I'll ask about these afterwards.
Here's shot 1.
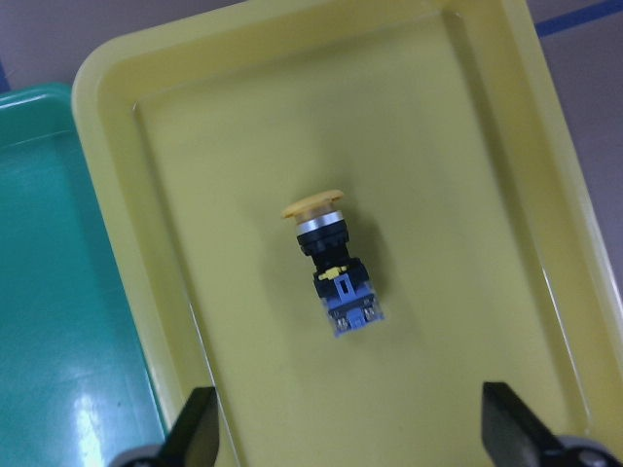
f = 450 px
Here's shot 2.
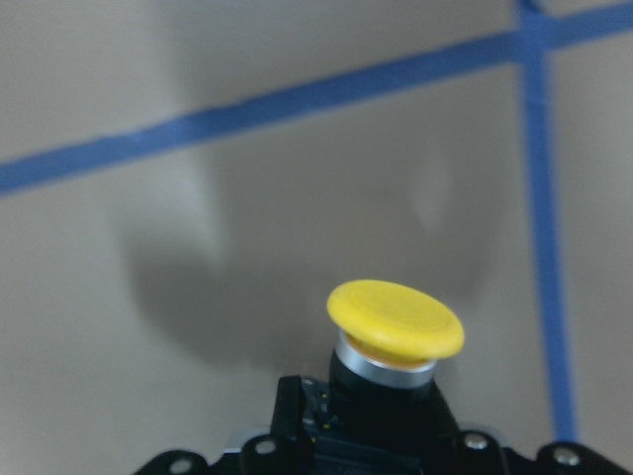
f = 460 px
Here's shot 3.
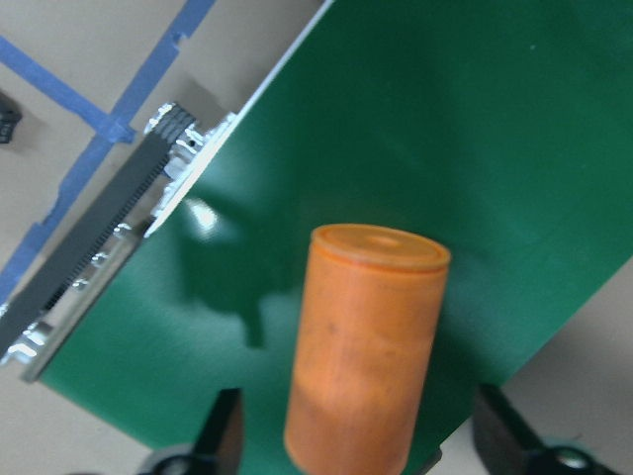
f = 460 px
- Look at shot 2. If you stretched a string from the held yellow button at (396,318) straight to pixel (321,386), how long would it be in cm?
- roughly 3.4 cm
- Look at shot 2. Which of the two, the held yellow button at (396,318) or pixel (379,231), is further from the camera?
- pixel (379,231)
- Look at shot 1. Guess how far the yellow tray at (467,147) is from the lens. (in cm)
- roughly 28.9 cm
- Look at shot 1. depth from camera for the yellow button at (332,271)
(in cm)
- roughly 24.6 cm
